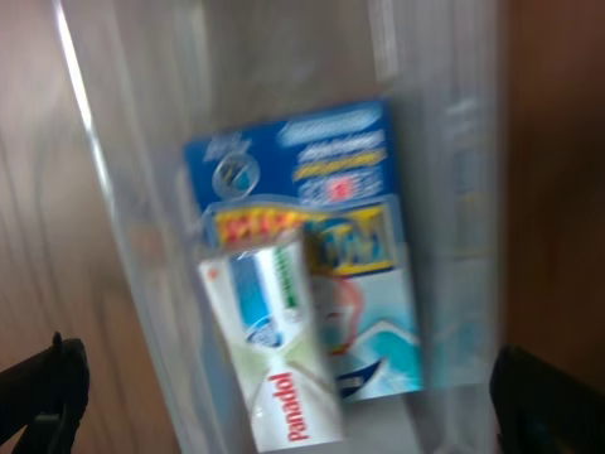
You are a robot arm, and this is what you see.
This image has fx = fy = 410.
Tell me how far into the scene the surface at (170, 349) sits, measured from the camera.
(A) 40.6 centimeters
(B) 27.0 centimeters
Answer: B
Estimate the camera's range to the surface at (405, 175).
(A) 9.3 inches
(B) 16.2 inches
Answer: A
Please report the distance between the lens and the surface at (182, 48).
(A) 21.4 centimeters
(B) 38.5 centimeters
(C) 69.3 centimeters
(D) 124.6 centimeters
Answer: A
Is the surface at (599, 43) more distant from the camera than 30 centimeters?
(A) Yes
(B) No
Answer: B
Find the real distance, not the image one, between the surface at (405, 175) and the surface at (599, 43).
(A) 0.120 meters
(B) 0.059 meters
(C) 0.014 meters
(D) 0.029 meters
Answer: A
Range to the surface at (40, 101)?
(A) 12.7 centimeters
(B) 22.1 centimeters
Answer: B
